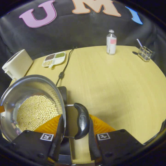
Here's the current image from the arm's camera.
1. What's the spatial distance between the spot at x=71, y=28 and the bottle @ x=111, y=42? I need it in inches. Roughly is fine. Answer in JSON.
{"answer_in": 12}
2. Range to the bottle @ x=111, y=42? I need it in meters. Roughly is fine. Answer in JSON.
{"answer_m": 0.37}
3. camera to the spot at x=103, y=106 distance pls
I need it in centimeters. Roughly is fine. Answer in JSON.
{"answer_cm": 25}
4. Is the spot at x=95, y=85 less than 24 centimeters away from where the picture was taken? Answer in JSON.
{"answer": false}
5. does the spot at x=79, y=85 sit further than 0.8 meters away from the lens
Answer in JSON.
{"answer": false}
